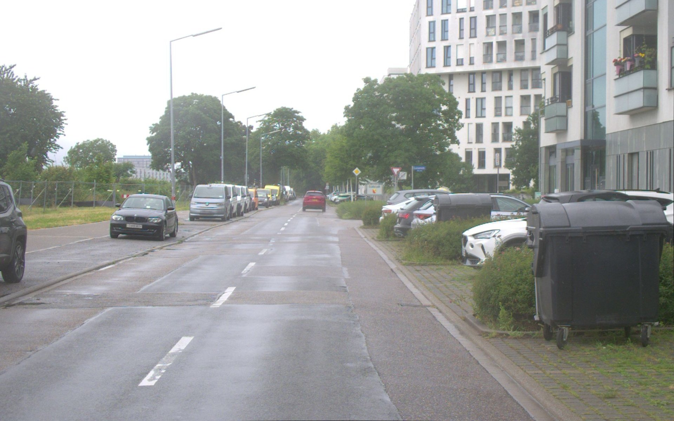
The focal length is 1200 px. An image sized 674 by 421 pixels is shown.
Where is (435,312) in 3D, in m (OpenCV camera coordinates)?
(1.47, 1.54, 17.64)

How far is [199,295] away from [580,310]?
8.22 metres

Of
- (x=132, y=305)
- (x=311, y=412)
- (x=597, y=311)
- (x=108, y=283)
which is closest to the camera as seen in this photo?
(x=311, y=412)

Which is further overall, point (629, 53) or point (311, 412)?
point (629, 53)

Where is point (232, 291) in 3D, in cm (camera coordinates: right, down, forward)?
(-165, 137, 1940)

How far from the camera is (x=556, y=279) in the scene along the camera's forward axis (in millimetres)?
12018

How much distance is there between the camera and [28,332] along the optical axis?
13.9 m

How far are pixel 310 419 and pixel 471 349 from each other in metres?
5.08

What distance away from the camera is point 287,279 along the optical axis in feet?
71.9

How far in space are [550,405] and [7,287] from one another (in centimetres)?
1204

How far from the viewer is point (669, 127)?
34.4 m

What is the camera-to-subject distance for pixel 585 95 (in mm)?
45857

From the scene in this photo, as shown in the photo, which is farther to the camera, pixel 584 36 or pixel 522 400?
pixel 584 36

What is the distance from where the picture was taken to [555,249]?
11988mm

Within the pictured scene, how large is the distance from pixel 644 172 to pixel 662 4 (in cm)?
582

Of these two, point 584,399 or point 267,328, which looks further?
point 267,328

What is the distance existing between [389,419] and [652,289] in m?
4.52

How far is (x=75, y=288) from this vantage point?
19979mm

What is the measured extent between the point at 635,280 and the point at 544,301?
1.21 meters

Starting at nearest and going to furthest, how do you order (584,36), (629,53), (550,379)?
(550,379)
(629,53)
(584,36)

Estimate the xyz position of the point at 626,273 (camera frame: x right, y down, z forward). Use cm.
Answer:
(289, 66, 1192)

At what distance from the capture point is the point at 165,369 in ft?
35.4

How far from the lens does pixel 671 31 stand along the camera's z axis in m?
34.4
